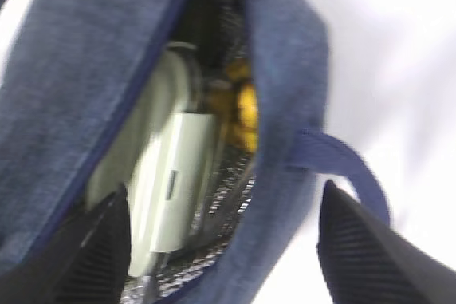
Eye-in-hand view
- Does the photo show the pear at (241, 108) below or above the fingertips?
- above
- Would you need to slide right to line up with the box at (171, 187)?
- no
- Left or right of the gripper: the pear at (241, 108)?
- right
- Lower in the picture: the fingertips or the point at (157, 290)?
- the point at (157, 290)
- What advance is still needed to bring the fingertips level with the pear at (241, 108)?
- 14.7 cm
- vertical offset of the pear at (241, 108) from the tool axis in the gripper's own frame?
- 2.1 cm down
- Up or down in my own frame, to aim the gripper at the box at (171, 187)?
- down
